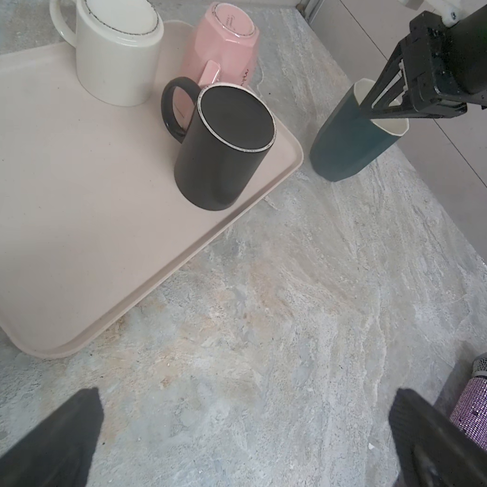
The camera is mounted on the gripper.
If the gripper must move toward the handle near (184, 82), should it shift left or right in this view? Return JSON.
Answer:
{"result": "left"}
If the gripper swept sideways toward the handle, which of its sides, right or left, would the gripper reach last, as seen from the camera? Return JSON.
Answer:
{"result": "left"}
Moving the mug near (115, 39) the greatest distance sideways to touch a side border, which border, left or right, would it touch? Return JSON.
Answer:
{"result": "right"}
